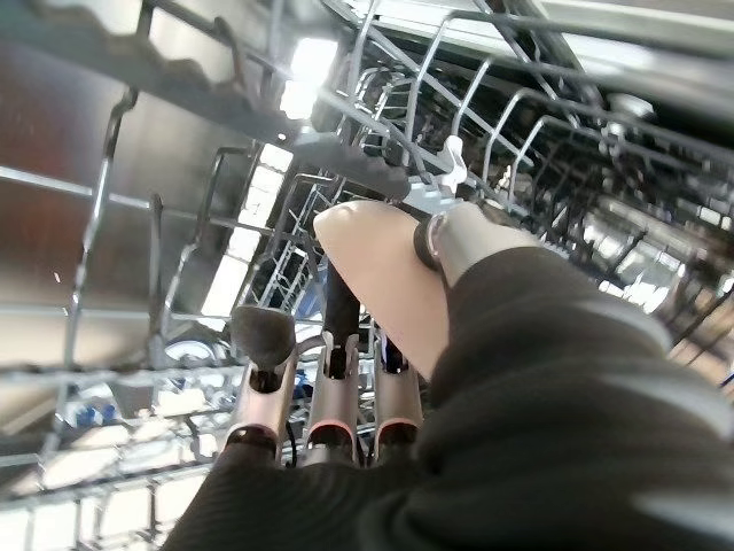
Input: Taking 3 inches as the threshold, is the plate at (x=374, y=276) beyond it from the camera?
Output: Yes
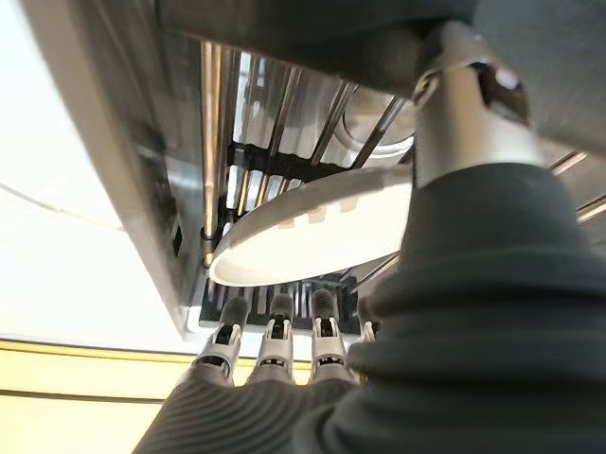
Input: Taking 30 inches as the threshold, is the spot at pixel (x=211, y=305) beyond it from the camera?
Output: No
